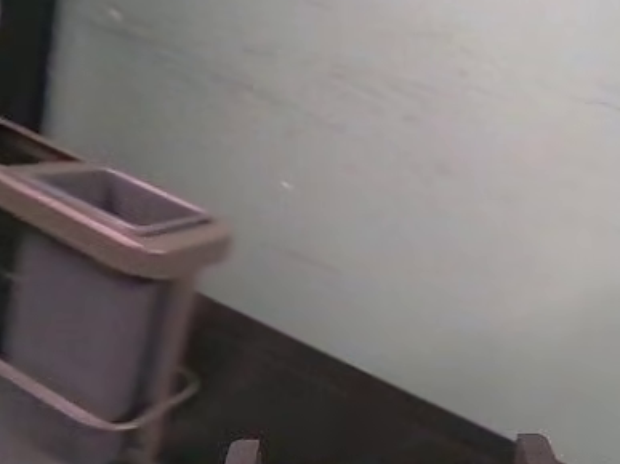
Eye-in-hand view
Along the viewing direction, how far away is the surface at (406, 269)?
809mm, roughly.
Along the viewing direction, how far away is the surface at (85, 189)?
292mm, roughly.
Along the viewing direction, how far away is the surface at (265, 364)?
496mm, roughly.
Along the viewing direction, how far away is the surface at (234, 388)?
456mm, roughly.
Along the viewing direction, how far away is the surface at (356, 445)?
429mm, roughly.
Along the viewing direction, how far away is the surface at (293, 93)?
821mm, roughly.
